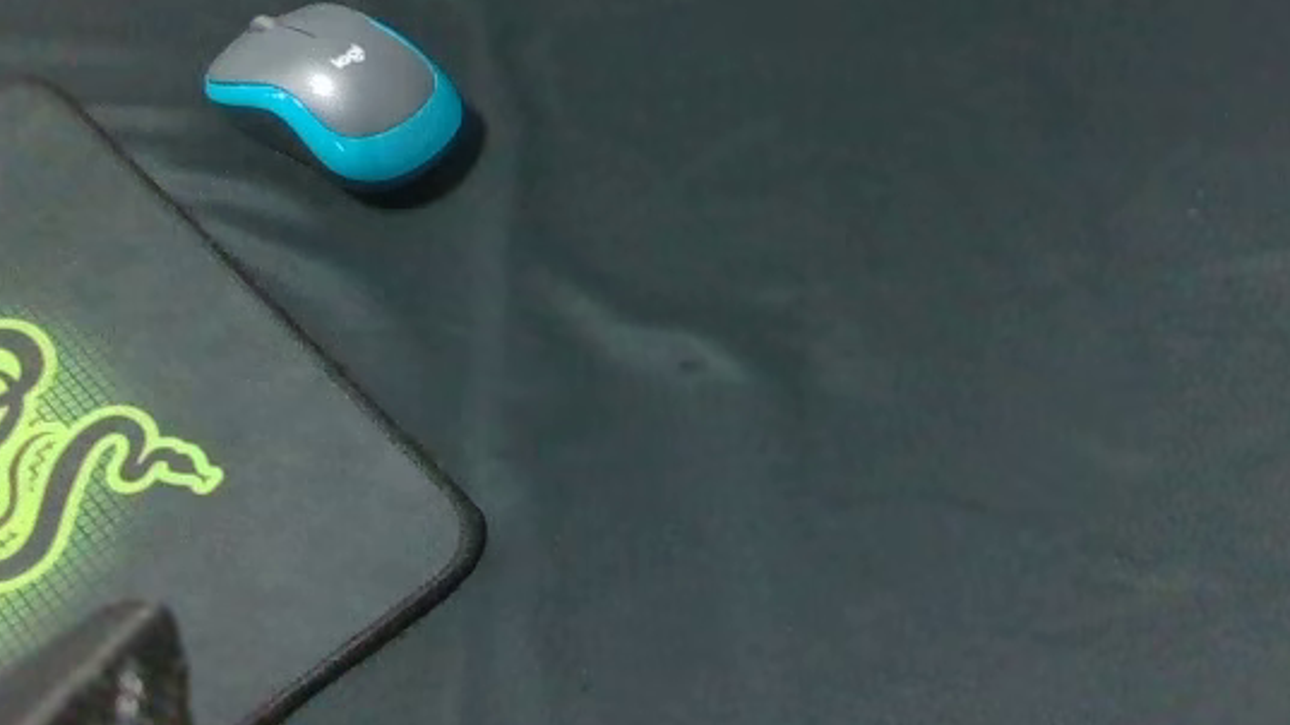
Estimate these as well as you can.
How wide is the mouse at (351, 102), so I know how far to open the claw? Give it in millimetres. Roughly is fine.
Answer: 53 mm.
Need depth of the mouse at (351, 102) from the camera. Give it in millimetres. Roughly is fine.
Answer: 464 mm.
